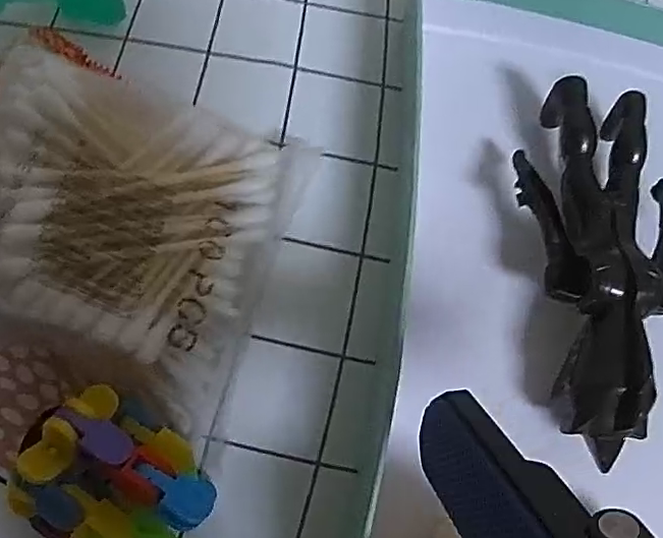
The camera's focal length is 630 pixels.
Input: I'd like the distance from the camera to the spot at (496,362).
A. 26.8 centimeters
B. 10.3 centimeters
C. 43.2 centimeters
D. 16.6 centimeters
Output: D. 16.6 centimeters
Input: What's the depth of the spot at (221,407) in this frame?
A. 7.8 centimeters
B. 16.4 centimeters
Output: B. 16.4 centimeters
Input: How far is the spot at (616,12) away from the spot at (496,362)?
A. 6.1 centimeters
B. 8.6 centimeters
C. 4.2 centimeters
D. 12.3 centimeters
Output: D. 12.3 centimeters
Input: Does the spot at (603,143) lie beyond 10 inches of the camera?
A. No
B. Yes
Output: A. No
